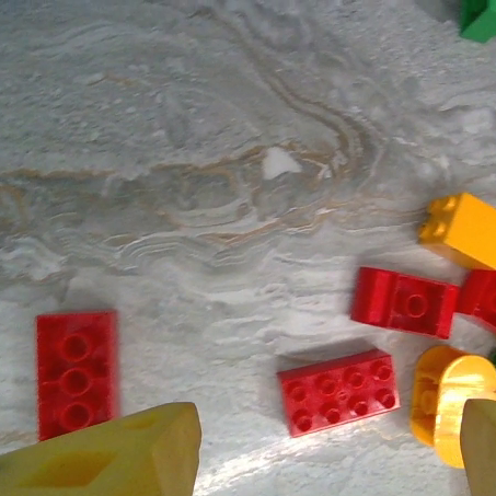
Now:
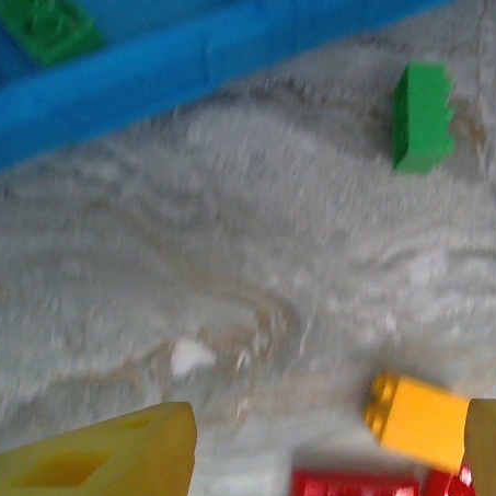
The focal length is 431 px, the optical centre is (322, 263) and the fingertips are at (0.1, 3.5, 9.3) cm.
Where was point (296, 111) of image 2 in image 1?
out of view
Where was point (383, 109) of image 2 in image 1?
out of view
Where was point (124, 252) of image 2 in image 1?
[225, 60]
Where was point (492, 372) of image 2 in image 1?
out of view
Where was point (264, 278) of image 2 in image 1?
[347, 106]
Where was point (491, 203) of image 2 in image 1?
out of view
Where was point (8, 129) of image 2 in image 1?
out of view
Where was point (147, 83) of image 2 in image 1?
out of view
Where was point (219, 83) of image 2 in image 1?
out of view
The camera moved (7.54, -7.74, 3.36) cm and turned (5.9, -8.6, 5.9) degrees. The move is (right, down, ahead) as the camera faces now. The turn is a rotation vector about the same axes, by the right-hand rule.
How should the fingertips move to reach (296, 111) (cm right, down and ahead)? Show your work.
In image 1: out of view, so can't triangulate
Estimated depth: about 23.7 cm
Right of the camera = (x - centre x) * depth / focal length = (296 - 322) * 23.7 / 431 = -1.4 cm
Down from the camera = (y - centre y) * depth / focal length = (111 - 263) * 23.7 / 431 = -8.4 cm
Offset = (right, down, depth) - fingertips = (-1.4, -8.4, 23.7) - (0.1, 3.5, 9.3) = (-1.5, -11.9, 14.4) cm
Between the fingers? no
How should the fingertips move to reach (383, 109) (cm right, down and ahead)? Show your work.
In image 1: out of view, so can't triangulate
Estimated depth: about 24.2 cm
Right of the camera = (x - centre x) * depth / focal length = (383 - 322) * 24.2 / 431 = 3.4 cm
Down from the camera = (y - centre y) * depth / focal length = (109 - 263) * 24.2 / 431 = -8.6 cm
Offset = (right, down, depth) - fingertips = (3.4, -8.6, 24.2) - (0.1, 3.5, 9.3) = (3.3, -12.1, 14.9) cm
Between the fingers? no
